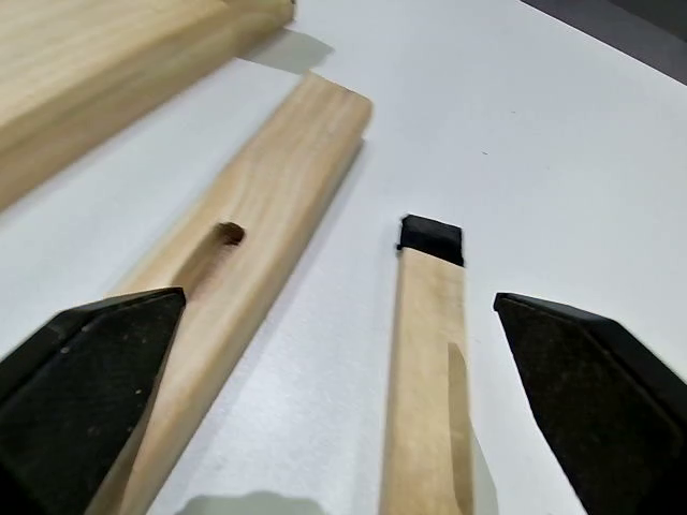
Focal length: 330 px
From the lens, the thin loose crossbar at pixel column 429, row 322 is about 11.8 cm away.
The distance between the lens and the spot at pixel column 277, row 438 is 9.9 cm.
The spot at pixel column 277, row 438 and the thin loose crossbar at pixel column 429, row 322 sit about 6.4 cm from each other.
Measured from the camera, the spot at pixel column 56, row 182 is 12.4 cm away.
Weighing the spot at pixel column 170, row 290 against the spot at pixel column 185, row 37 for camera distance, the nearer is the spot at pixel column 170, row 290.
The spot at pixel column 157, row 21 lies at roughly 15.7 cm from the camera.
